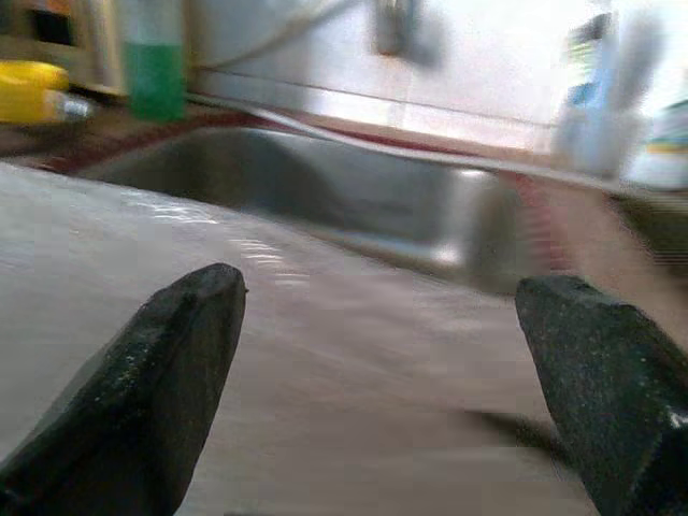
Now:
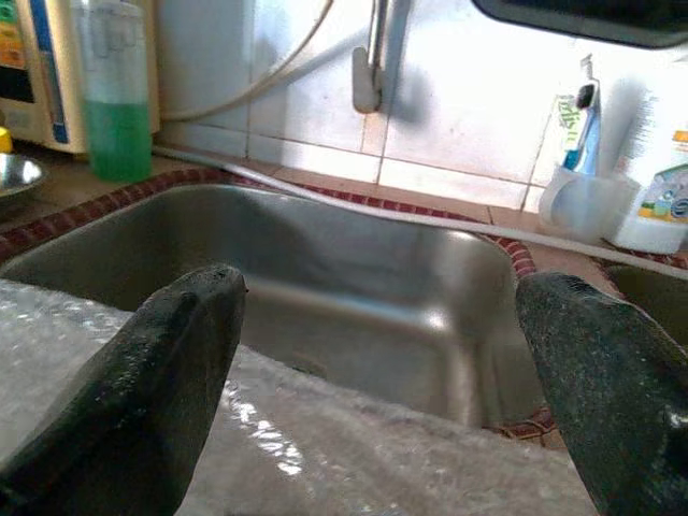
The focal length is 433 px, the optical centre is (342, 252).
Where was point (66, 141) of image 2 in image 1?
[106, 83]
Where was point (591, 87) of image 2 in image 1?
[603, 19]
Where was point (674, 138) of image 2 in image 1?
[684, 72]
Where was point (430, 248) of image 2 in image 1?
[444, 187]
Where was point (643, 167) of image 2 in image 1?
[653, 102]
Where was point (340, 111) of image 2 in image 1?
[361, 57]
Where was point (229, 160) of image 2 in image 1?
[255, 105]
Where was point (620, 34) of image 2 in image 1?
out of view
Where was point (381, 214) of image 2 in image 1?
[397, 153]
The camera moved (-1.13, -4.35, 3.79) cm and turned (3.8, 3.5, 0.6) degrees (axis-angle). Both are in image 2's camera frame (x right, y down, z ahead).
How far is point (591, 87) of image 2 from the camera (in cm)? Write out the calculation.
Same point in image 1: (603, 19)
Lens distortion: small
With the camera's turn undone = (603, 19) rotated by (-3.8, -3.5, -0.6) degrees = (559, 59)
Parallax in x = 559 - 591 = -32 px
Pixels from centre = 559 - 342 = 217 px
Depth = (focal length × move right - pixels from centre × move ahead) / parallax = (433 × (-1.13) - 217 × 3.79) / (-32) = (-489.29 - 822.43) / (-32) = -1311.72 / (-32) = 41.0 cm
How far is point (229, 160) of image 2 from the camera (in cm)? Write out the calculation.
Same point in image 1: (255, 105)
Lens distortion: small
With the camera's turn undone = (255, 105) rotated by (-3.8, -3.5, -0.6) degrees = (228, 136)
Parallax in y = 136 - 160 = -24 px
Pixels from centre = 136 - 252 = -116 px
Depth = (focal length × move down - pixels from centre × move ahead) / parallax = (433 × (-4.35) - (-116) × 3.79) / (-24) = (-1883.55 - (-439.64)) / (-24) = -1443.91 / (-24) = 60.2 cm
